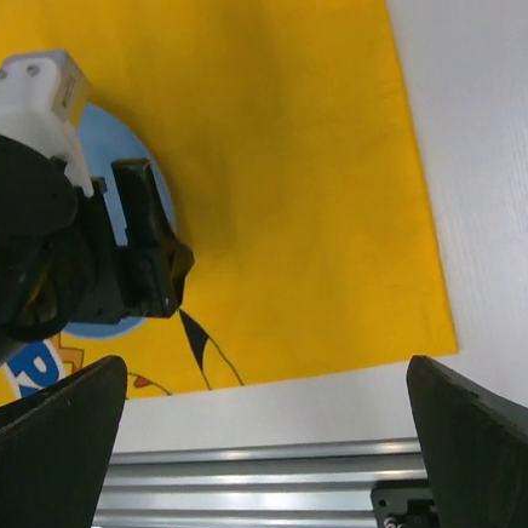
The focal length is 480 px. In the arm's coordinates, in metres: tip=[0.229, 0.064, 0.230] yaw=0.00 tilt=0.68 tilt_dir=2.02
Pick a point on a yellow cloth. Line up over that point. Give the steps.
Yellow cloth: at (268, 103)
Spot straight below the gripper: (367, 248)
Error right in the image ≈ -0.076 m
Error up in the image ≈ 0.101 m
Image right, in the arm's axes = (cos(yaw), sin(yaw)) = (cos(0.00), sin(0.00)) = (1.000, 0.000)
Image up, in the arm's axes = (-sin(yaw), cos(yaw)) = (0.000, 1.000)
Move = error right × image right + error up × image up = -0.076 × (1.000, 0.000) + 0.101 × (0.000, 1.000) = (-0.076, 0.101) m
Target = tip + move = (0.229, 0.064) + (-0.076, 0.101) = (0.153, 0.165) m
Distance to move = √((-0.076)² + 0.101²) = 0.126 m
Already lined up (within 0.02 m)? 0.126 ≥ 0.02, so no
